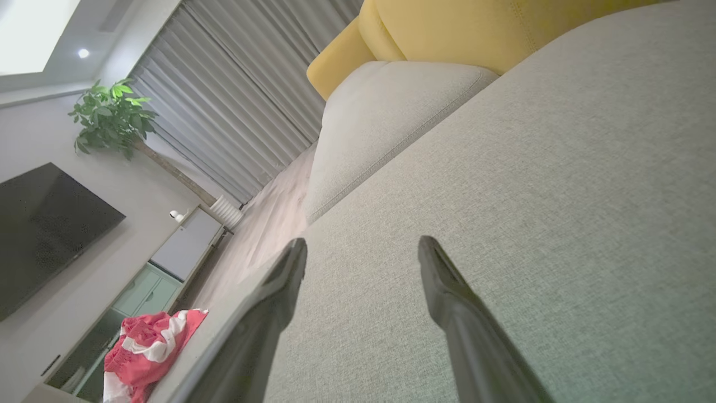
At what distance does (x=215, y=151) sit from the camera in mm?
3779

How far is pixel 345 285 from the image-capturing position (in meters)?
0.279

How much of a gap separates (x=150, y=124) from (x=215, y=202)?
104.4cm

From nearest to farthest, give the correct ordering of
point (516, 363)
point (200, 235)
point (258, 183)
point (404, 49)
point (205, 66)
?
point (516, 363)
point (404, 49)
point (200, 235)
point (205, 66)
point (258, 183)

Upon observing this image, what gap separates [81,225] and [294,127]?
96.22 inches

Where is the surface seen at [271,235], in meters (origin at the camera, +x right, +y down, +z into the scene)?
(-0.653, 0.090, 2.071)

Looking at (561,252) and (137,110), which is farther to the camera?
(137,110)

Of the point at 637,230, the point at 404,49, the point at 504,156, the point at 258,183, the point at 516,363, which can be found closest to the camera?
the point at 516,363

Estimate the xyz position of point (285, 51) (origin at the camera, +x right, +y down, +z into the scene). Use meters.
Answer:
(-0.879, -2.060, 3.261)

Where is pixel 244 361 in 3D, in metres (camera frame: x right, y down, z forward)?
(-0.026, 0.031, 0.062)

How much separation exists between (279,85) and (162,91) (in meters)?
1.452

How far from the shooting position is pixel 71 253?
1.997m

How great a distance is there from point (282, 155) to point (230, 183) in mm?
906

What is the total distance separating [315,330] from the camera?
266mm

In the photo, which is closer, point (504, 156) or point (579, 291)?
point (579, 291)

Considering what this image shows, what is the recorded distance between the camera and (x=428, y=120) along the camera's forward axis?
1.893 ft

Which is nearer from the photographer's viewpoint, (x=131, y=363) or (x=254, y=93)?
(x=131, y=363)

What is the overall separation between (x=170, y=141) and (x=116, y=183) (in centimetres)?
118.8

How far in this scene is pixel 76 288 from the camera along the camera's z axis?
6.421 ft

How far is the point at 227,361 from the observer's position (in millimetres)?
61

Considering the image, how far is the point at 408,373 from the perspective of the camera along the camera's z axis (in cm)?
18.2

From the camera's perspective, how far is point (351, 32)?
240.4 cm

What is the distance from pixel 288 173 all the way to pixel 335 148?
2.748 meters
